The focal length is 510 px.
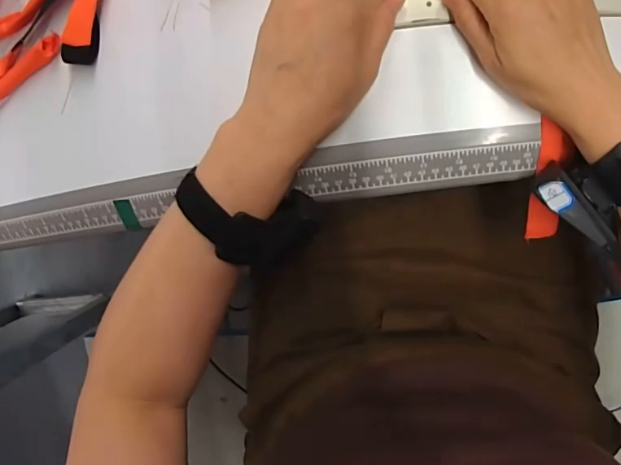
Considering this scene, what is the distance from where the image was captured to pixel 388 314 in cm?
50.8

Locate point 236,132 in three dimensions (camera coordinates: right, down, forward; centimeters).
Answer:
(-4.8, -6.3, 31.3)

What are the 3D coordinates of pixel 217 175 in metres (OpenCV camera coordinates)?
(-0.060, -0.036, 0.314)

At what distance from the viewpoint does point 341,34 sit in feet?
0.951

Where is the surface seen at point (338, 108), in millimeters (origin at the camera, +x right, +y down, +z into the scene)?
(17, -79, 315)

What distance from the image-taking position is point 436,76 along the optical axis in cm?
33.2

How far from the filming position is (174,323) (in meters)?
0.308

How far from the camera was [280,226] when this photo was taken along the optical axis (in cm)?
34.2

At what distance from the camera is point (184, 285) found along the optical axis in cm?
31.0

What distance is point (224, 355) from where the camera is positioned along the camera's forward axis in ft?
2.267

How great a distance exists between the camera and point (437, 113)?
33.8cm

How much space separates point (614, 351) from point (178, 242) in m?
0.604

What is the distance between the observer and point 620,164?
0.273 meters
